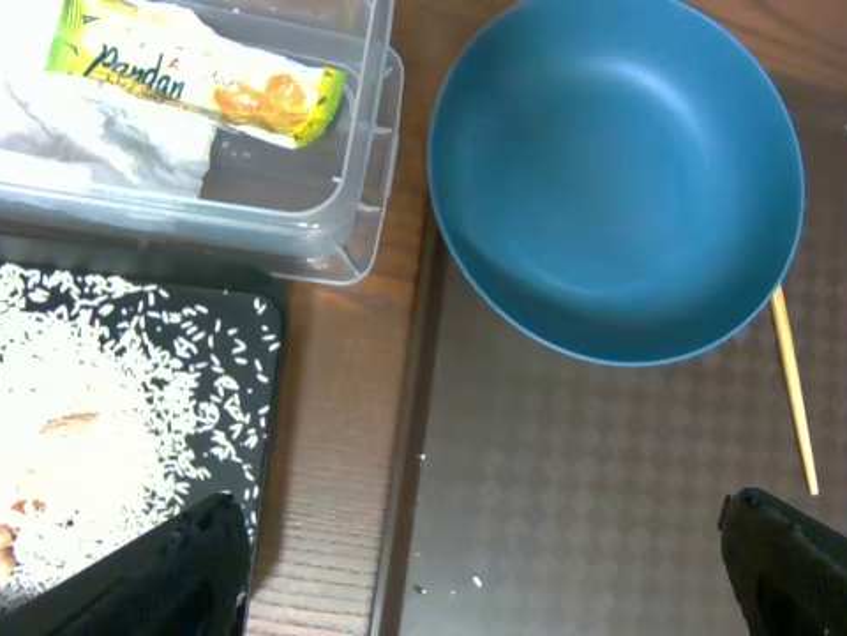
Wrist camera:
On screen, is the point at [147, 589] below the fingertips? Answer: Yes.
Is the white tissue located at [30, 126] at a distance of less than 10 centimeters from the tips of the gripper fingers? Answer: no
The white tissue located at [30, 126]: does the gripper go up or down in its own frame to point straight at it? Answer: In the gripper's frame, the vertical direction toward the white tissue located at [30, 126] is up.
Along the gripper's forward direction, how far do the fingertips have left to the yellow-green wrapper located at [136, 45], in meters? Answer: Estimated 0.247 meters.
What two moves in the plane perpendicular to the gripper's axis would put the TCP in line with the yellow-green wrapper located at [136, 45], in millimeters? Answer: Go 174 millimeters to the left and 70 millimeters up.
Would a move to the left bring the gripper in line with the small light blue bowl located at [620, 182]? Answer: no
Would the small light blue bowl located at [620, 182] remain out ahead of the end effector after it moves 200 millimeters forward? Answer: yes
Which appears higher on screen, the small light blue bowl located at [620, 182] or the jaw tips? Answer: The small light blue bowl located at [620, 182] is higher in the camera image.
